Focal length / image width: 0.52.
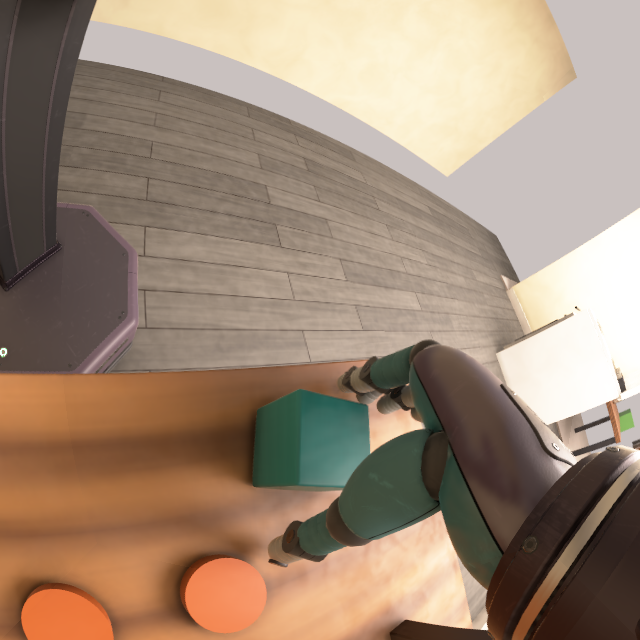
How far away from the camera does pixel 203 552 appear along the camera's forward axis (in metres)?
0.127

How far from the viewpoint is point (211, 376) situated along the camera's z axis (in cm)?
17.6

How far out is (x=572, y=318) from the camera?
2.064 meters

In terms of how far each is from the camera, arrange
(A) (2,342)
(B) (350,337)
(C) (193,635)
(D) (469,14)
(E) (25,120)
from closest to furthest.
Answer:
1. (C) (193,635)
2. (E) (25,120)
3. (A) (2,342)
4. (B) (350,337)
5. (D) (469,14)

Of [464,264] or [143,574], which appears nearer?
[143,574]

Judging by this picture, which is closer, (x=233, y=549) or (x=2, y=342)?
(x=233, y=549)

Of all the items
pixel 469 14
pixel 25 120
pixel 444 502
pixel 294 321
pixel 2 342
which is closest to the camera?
pixel 444 502

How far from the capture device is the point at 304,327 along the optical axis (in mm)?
1371

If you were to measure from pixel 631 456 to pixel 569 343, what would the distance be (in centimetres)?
278.2

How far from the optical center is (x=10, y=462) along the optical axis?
9.0cm

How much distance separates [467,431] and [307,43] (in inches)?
130.75

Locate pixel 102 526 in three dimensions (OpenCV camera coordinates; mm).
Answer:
(-98, 93, 105)

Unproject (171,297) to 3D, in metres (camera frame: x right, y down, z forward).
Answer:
(-0.509, -0.077, 1.053)

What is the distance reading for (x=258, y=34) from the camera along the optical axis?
80.62 inches

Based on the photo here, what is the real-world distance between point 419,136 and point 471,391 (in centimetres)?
445.0

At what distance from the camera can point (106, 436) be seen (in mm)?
126

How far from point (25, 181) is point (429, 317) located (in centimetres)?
210.9

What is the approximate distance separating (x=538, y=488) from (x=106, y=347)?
776 millimetres

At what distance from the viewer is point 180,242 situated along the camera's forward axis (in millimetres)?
1167

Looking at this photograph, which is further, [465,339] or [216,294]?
[465,339]

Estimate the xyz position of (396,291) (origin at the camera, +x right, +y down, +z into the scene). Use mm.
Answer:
(462, -172, 1954)

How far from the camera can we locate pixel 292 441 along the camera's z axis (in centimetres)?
14.2

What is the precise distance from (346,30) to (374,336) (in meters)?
2.750
